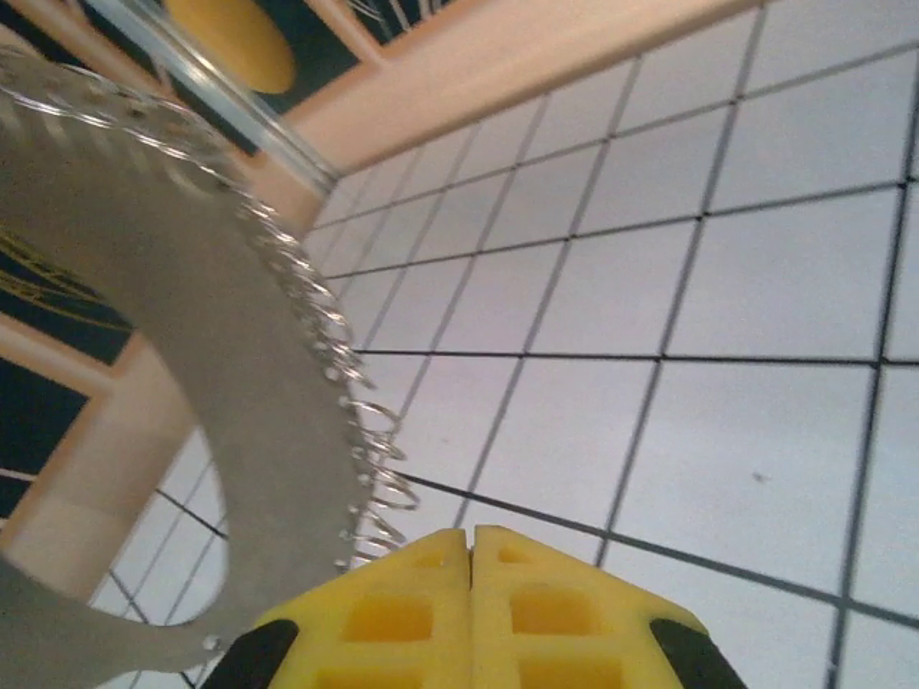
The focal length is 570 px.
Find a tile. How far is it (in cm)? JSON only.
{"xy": [741, 480], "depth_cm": 24.9}
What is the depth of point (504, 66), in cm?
58.9
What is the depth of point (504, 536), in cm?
8.5
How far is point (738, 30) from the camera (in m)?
0.415
